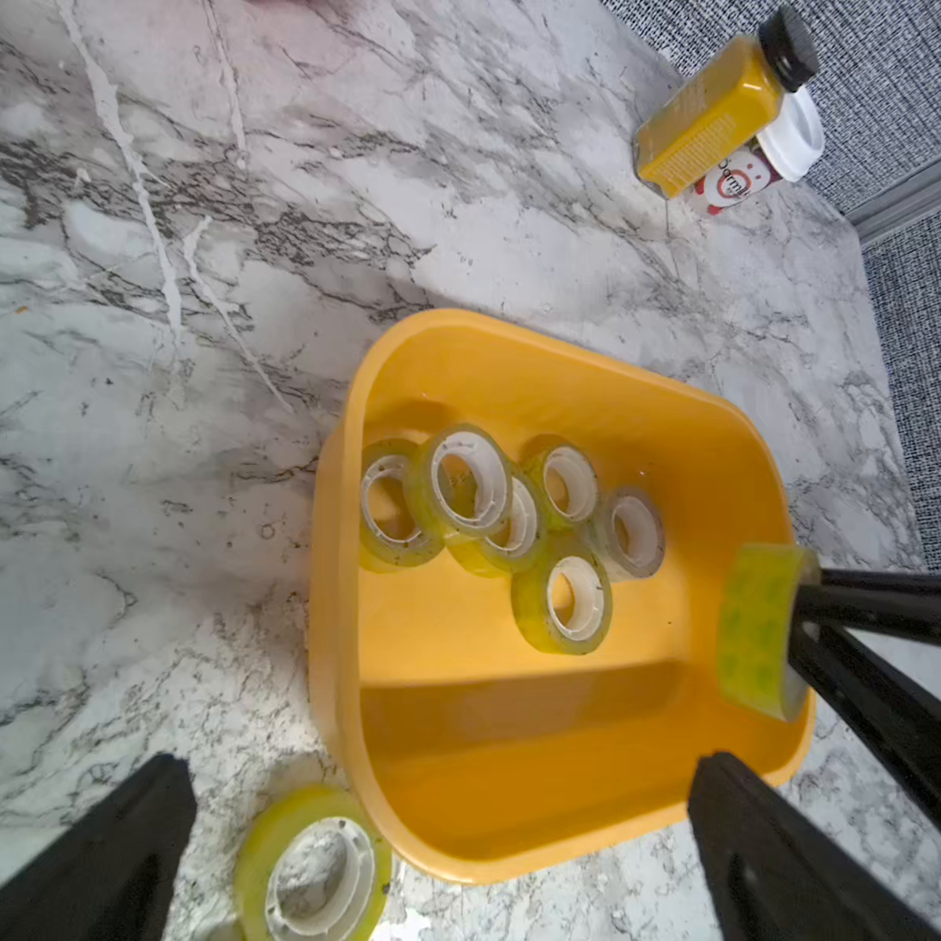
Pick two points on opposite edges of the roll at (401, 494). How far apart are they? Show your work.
Physical size ≈ 4.6 cm
Edge pixels: (401, 440), (401, 568)
Apparent size = 568 - 440 = 128 px
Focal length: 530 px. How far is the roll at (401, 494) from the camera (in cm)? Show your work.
Distance = focal length · physical size / apparent size = 530 · 4.6 / 128 = 19.0 cm
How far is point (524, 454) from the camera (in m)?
0.254
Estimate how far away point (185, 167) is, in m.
0.199
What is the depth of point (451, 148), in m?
0.277
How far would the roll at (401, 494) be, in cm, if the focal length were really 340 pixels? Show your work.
Distance = focal length · physical size / apparent size = 340 · 4.6 / 128 = 12.2 cm
